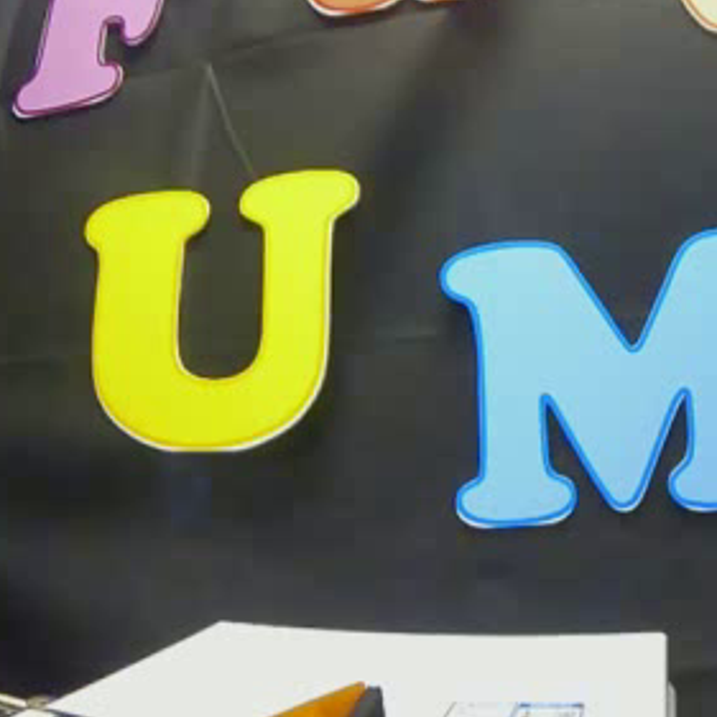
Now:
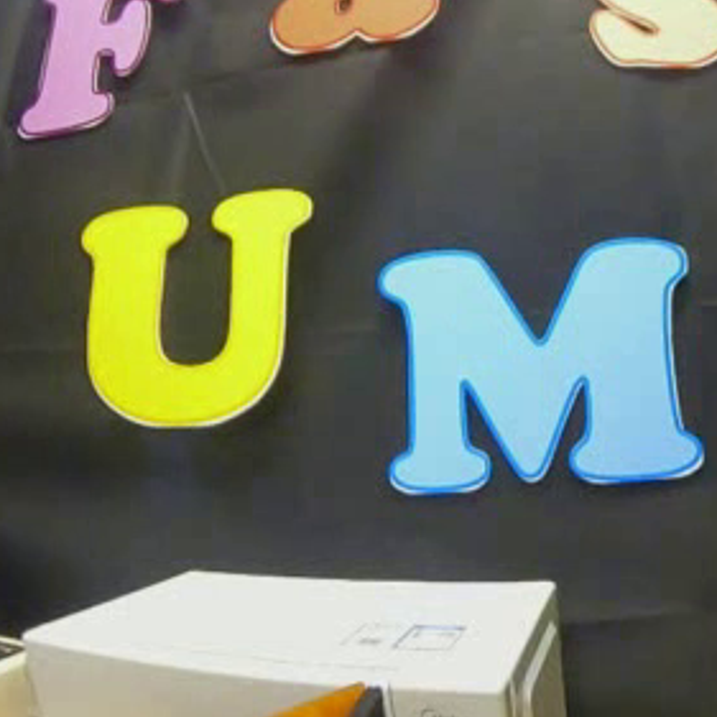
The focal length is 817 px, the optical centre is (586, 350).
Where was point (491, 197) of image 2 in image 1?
[568, 181]
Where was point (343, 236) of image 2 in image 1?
[396, 225]
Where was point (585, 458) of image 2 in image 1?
[686, 481]
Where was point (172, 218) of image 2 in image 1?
[192, 204]
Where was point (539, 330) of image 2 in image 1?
[632, 334]
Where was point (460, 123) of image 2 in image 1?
[529, 97]
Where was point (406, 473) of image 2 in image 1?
[477, 502]
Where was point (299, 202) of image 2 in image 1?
[343, 186]
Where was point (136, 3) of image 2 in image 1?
out of view
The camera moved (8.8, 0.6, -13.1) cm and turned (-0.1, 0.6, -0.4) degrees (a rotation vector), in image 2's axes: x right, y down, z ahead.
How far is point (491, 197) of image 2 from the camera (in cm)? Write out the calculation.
Match in image 1: (568, 181)
Lens distortion: too large to triangulate
Depth ≈ 92.5 cm
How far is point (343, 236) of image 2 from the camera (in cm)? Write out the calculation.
Match in image 1: (396, 225)
Lens distortion: too large to triangulate
Depth ≈ 91.8 cm
